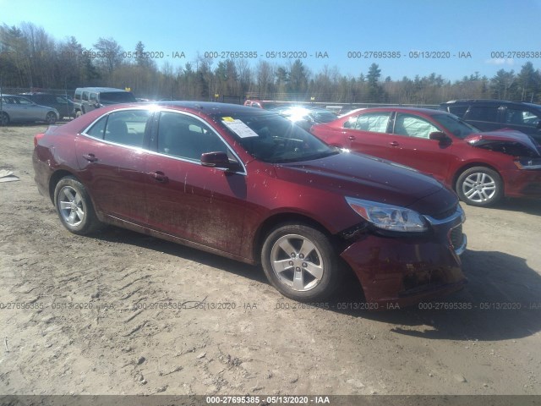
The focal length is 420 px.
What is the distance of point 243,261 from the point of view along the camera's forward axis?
383cm

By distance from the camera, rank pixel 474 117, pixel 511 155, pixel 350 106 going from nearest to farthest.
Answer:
pixel 511 155 < pixel 474 117 < pixel 350 106

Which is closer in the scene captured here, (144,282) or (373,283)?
(373,283)

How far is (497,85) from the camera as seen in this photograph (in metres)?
30.5

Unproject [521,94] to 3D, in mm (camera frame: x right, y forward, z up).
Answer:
(16274, 27250, 7053)

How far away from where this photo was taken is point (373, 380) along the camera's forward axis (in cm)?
267

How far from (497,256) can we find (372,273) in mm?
2454

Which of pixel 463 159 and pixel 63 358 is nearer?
pixel 63 358

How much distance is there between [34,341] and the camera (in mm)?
2998

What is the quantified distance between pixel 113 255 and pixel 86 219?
2.15 ft

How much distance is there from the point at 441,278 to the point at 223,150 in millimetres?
2175

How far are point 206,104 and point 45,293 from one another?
8.14 ft

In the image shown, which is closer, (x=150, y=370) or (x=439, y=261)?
(x=150, y=370)

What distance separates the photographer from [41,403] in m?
2.42

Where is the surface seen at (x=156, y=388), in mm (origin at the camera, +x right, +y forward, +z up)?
(-689, 2545, -1125)

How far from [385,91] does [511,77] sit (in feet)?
37.3

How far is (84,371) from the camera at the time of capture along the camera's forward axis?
8.79 feet

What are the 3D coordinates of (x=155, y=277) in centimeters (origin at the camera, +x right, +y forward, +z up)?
(-110, 401, -71)

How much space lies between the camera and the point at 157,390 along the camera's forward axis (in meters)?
2.53

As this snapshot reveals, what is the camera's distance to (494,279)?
418 centimetres

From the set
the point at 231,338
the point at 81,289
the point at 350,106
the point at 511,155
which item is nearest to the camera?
the point at 231,338

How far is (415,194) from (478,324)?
1.14 m

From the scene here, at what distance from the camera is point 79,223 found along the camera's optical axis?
4973 millimetres
